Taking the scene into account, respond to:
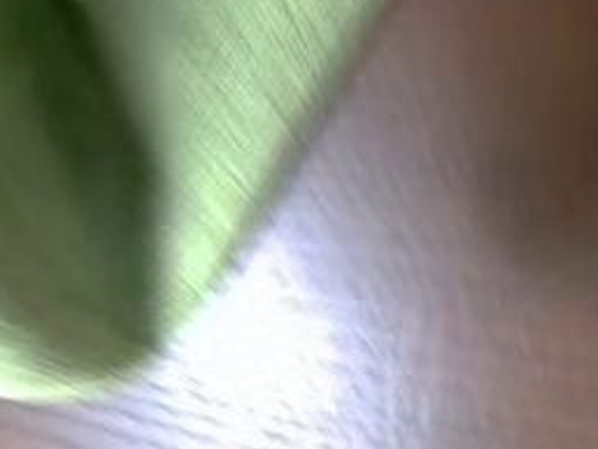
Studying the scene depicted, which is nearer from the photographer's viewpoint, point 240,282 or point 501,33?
point 501,33

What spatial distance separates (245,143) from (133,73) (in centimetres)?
2.3

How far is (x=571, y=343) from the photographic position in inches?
5.19

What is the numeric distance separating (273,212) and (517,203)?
43 millimetres

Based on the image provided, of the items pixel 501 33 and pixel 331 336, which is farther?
pixel 331 336

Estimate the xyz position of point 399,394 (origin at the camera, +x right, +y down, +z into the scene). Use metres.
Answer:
(0.019, 0.033, 0.144)

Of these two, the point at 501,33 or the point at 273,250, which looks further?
the point at 273,250

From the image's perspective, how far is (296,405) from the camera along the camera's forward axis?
0.493ft

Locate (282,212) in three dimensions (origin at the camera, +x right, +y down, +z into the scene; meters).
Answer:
(-0.003, -0.002, 0.139)

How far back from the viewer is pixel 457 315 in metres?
0.14

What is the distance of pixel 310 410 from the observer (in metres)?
0.15

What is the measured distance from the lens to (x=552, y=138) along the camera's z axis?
0.12 m

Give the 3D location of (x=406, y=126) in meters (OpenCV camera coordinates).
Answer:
(0.018, -0.016, 0.129)

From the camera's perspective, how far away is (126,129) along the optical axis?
5.41 inches

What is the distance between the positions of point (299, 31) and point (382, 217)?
3.5cm

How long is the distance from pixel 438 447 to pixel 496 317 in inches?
1.19

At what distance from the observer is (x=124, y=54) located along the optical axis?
13.3 cm

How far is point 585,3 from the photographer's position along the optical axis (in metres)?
0.12

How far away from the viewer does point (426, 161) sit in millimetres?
129

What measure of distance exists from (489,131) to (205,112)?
49 mm
